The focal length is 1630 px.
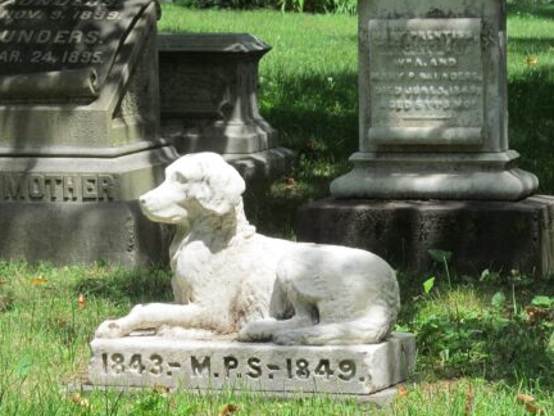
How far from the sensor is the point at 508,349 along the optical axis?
24.3 ft

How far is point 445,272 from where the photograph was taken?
31.0 ft

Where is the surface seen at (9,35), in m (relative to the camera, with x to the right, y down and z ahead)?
(-1.70, -1.10, 10.43)

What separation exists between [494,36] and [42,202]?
9.54ft

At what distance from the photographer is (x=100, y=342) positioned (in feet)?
22.2

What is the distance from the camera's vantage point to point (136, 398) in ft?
21.3

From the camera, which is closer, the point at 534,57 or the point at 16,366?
the point at 16,366

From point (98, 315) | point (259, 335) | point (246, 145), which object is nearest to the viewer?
point (259, 335)

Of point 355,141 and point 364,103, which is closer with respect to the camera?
point 364,103

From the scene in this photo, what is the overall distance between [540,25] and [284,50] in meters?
5.42

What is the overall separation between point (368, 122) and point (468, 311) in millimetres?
2011

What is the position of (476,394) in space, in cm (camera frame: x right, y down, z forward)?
(80, 75, 654)

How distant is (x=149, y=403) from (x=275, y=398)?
53 cm

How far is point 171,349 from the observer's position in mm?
6676

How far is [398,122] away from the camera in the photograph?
9.89 m

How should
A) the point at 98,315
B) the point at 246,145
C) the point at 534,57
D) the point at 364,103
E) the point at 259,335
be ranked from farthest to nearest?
1. the point at 534,57
2. the point at 246,145
3. the point at 364,103
4. the point at 98,315
5. the point at 259,335

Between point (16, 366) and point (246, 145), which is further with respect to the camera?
point (246, 145)

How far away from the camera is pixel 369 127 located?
32.7 ft

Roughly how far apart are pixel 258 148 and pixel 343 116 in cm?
169

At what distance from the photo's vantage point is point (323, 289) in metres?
6.53

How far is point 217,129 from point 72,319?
14.0 feet

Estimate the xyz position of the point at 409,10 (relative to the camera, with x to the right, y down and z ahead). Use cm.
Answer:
(79, -117, 978)

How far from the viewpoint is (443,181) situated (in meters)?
9.76
